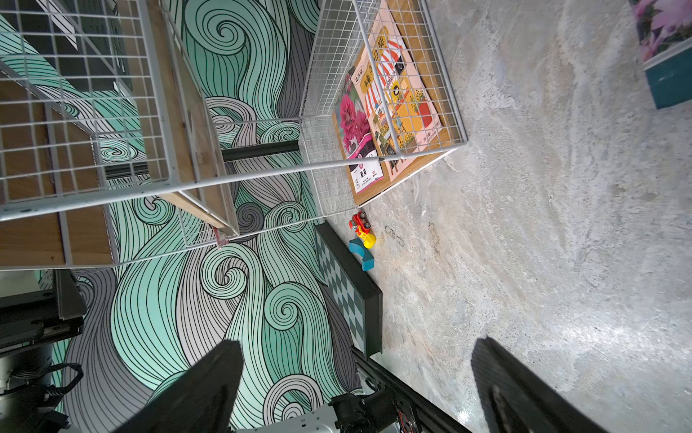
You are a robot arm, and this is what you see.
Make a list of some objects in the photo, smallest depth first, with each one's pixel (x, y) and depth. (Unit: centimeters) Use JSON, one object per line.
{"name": "orange illustrated booklet", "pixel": [416, 121], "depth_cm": 27.5}
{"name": "red and yellow toy", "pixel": [359, 222], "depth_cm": 48.7}
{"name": "chessboard box", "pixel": [358, 298], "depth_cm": 52.5}
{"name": "blue plastic block", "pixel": [356, 246], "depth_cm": 53.6}

